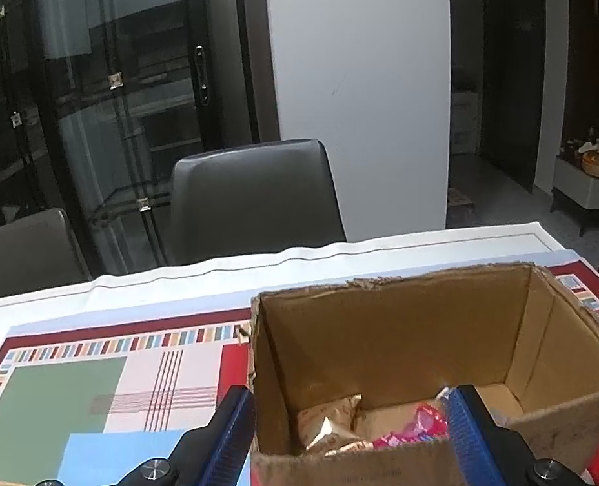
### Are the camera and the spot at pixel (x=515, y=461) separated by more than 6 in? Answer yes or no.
No.

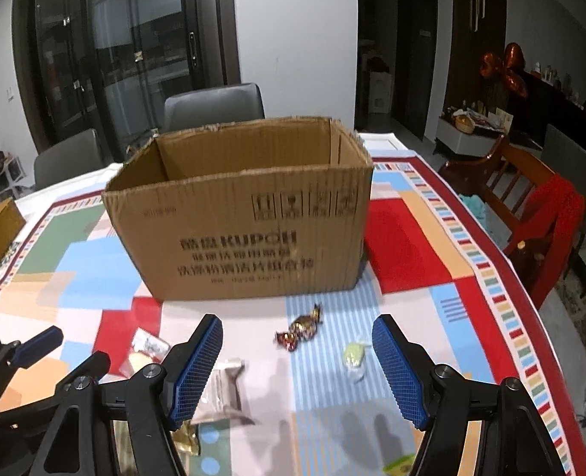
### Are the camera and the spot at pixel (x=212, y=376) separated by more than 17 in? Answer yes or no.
No.

